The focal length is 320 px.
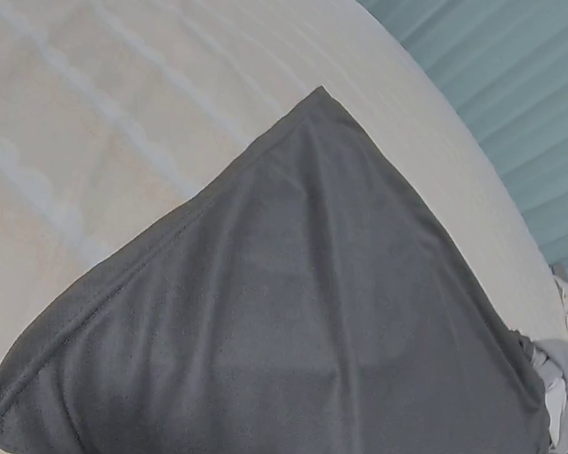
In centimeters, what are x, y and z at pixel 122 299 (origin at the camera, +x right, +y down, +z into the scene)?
(-7.5, 3.2, 13.7)

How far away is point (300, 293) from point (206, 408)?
10.0 cm

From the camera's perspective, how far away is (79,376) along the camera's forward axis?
0.108m

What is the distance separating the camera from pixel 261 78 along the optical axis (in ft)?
1.100

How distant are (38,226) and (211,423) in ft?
0.430

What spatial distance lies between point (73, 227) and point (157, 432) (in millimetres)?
110

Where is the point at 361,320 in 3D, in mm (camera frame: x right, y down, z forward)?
(60, 67, 237)

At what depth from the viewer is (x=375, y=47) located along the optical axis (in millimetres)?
814

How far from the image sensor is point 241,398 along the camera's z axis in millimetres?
148

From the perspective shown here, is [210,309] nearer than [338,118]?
Yes

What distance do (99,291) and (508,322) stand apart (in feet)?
2.056

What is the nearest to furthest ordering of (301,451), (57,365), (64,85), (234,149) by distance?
(57,365) → (301,451) → (64,85) → (234,149)

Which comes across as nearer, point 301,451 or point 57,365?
point 57,365

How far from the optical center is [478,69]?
4.281 feet

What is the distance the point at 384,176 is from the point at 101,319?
32.9 centimetres

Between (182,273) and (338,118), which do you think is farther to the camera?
(338,118)

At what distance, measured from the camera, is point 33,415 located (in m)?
0.088

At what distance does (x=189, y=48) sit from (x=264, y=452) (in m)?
0.331

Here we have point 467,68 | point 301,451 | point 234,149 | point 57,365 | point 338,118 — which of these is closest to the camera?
point 57,365

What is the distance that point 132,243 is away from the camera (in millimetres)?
159

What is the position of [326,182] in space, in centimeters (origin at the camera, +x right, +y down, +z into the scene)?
(3.8, -3.9, 29.8)

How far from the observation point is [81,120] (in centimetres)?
18.2

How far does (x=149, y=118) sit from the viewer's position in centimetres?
21.7
